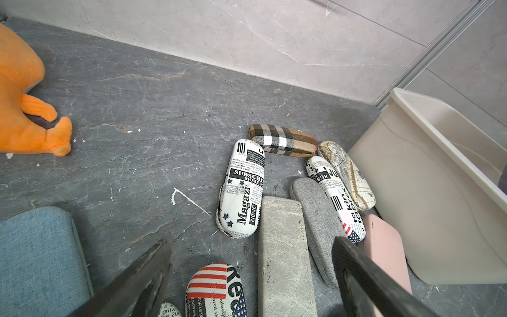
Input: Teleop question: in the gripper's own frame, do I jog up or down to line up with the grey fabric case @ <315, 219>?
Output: down
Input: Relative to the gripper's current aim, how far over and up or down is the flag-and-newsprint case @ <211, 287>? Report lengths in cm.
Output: left by 4.3 cm, down by 11.2 cm
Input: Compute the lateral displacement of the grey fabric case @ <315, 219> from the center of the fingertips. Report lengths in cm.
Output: right by 9.7 cm
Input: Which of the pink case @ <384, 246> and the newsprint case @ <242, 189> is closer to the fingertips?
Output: the newsprint case
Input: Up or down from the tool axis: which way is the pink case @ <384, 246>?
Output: down
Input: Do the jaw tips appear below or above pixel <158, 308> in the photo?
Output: above
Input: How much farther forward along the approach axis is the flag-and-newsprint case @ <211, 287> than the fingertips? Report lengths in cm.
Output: 4.2 cm
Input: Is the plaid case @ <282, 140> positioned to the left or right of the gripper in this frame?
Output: right
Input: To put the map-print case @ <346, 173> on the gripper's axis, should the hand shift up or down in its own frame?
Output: down
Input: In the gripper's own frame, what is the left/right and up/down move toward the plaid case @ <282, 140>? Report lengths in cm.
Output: right by 6.1 cm, down by 5.6 cm
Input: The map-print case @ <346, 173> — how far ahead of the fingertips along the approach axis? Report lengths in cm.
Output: 24.7 cm
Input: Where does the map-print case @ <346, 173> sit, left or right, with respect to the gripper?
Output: right
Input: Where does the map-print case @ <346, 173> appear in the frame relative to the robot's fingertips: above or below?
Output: above
